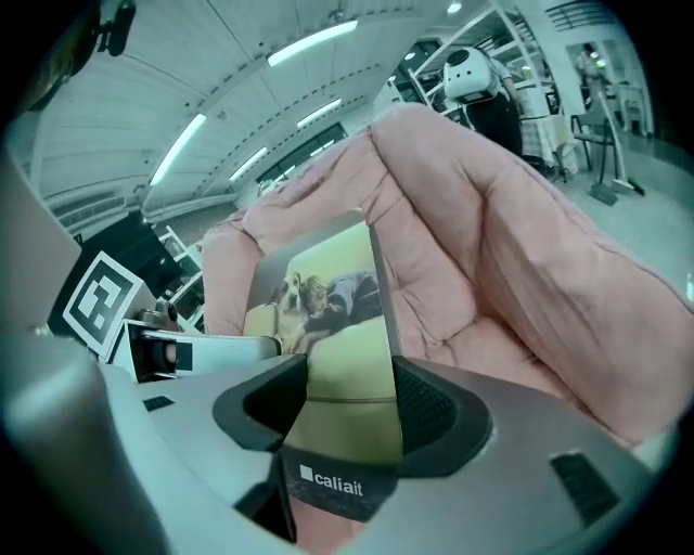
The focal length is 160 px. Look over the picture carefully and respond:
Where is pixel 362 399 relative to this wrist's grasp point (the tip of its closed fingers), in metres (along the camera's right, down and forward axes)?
(0.015, 0.014, -0.029)

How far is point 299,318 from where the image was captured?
0.370 feet

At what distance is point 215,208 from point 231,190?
0.857m

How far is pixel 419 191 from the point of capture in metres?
0.275

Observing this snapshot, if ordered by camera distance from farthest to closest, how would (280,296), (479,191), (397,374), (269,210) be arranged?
(269,210), (479,191), (280,296), (397,374)

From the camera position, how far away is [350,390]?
0.082m

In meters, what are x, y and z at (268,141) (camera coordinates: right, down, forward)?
(-2.038, -3.445, 3.227)

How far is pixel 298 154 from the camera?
162.41 inches

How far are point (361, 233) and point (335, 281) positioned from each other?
4.0cm

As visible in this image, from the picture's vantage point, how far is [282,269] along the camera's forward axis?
135 mm

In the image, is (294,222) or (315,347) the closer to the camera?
(315,347)

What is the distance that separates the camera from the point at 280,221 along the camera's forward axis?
316mm

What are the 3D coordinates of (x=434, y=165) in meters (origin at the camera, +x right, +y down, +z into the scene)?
(0.145, -0.190, 0.230)

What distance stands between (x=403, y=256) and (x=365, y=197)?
13.9 centimetres

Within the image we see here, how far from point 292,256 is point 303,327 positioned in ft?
0.198

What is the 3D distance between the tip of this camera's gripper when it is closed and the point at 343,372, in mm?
19

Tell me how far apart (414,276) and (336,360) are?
254mm

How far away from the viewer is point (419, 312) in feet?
0.969

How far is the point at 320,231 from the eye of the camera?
0.130 metres

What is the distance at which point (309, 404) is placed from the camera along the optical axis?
0.087 m

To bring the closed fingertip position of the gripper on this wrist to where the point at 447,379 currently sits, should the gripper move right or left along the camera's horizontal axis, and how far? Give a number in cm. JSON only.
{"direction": "right", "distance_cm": 4.6}

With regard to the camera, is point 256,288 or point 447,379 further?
point 256,288

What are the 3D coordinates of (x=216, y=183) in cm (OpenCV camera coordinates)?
(-347.7, -245.8, 328.6)

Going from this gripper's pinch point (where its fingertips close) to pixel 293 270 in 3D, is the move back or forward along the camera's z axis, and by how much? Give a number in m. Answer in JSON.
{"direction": "forward", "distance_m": 0.022}

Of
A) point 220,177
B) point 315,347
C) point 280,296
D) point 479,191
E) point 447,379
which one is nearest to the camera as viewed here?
point 447,379

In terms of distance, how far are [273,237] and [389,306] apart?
0.308 metres
